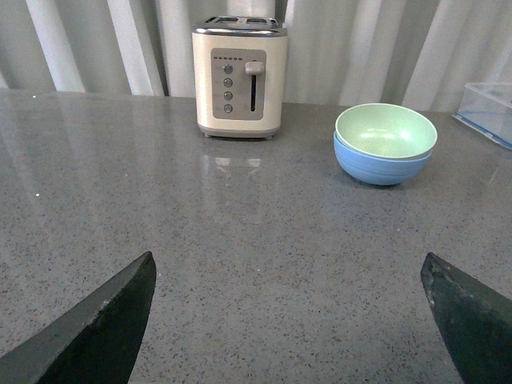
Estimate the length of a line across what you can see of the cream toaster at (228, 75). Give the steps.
Real size ≈ 14.2 cm
Opposite edges: (194, 75), (283, 77)
Size in pixels = sqrt((283 - 194)^2 + (77 - 75)^2) = 89 px
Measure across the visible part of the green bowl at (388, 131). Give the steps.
Real size ≈ 13.2 cm
Opposite edges: (336, 122), (436, 139)
Size in pixels = sqrt((436 - 336)^2 + (139 - 122)^2) = 101 px
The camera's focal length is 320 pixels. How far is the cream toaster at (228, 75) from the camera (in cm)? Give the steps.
Distance = focal length * real size / size in pixels = 320 * 14.2 / 89 = 51.1 cm
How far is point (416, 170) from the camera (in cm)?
42.0
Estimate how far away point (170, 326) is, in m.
0.254
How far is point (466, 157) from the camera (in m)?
0.552
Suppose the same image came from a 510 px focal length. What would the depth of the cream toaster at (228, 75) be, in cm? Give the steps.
Distance = focal length * real size / size in pixels = 510 * 14.2 / 89 = 81.4 cm
